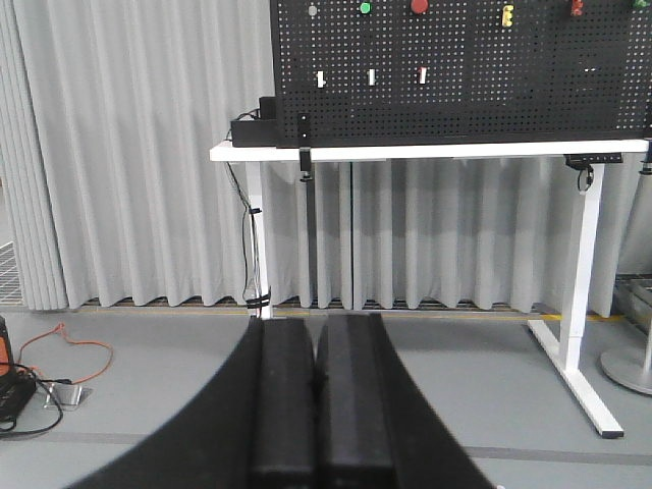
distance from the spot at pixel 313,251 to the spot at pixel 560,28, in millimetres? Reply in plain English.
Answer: The distance separating the spot at pixel 313,251 and the spot at pixel 560,28 is roughly 1255 millimetres.
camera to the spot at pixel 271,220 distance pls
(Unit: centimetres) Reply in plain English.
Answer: The camera sees the spot at pixel 271,220 at a depth of 213.9 centimetres.
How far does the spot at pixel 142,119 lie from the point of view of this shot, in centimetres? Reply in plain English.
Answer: The spot at pixel 142,119 appears at a camera distance of 204.3 centimetres.
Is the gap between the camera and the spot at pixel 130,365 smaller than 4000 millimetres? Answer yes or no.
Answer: Yes
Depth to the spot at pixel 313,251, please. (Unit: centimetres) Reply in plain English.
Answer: The distance between the lens and the spot at pixel 313,251 is 214.9 centimetres.
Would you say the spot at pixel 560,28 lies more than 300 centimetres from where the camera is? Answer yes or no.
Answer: No
